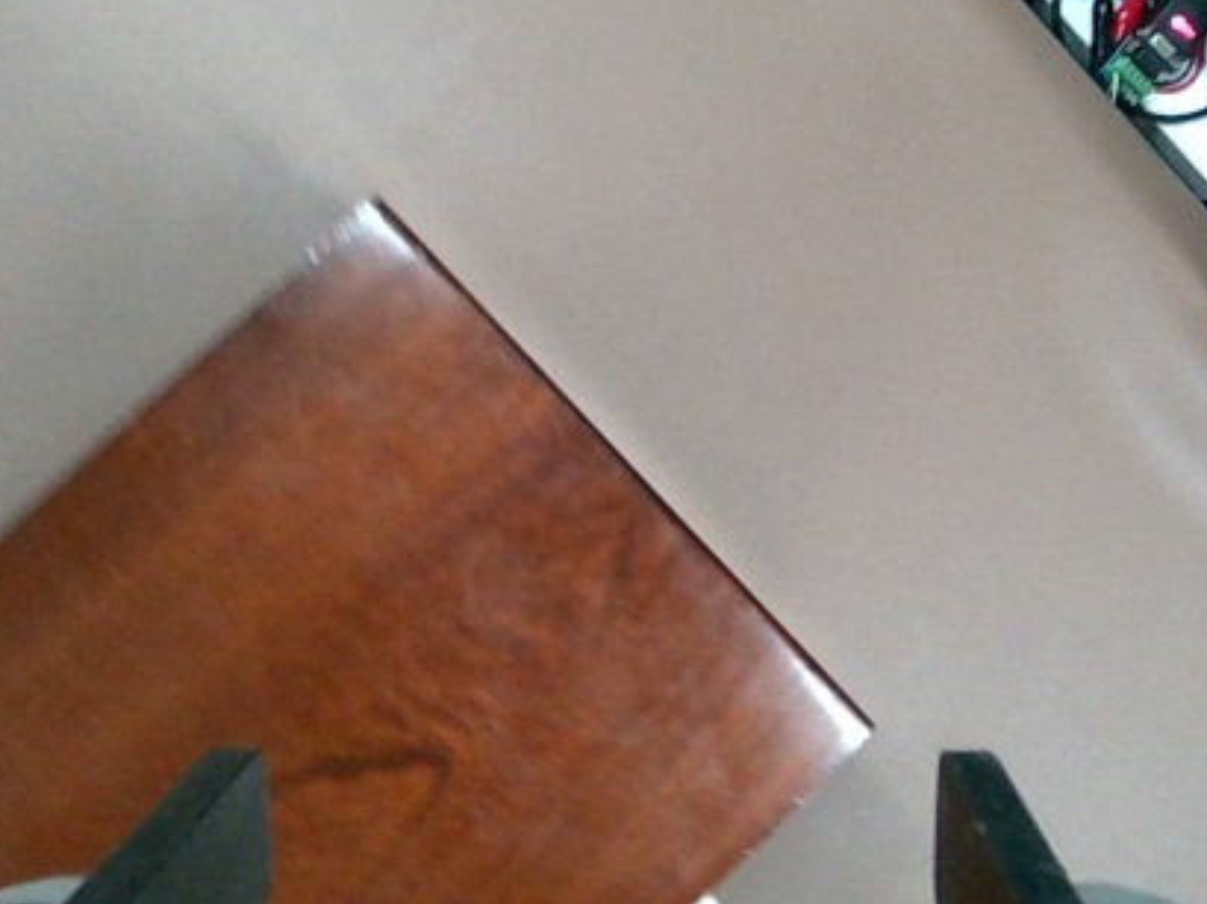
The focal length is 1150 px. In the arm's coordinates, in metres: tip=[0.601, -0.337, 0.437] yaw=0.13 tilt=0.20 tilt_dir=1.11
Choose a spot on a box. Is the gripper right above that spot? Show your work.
Box: at (313, 631)
Spot straight below the gripper: (569, 611)
Error right in the image ≈ -0.086 m
Error up in the image ≈ -0.004 m
Image right, in the arm's axes = (cos(yaw), sin(yaw)) = (cos(0.13), sin(0.13)) = (0.992, 0.130)
Image up, in the arm's axes = (-sin(yaw), cos(yaw)) = (-0.130, 0.992)
Move = error right · image right + error up · image up = -0.086 · (0.992, 0.130) + (-0.004) · (-0.130, 0.992) = (-0.085, -0.015) m
New position = tip + move = (0.601, -0.337) + (-0.085, -0.015) = (0.516, -0.352) m
Length of the move = √((-0.085)² + (-0.015)²) = 0.086 m
Lined up (within 0.02 m)? 0.086 ≥ 0.02, so no
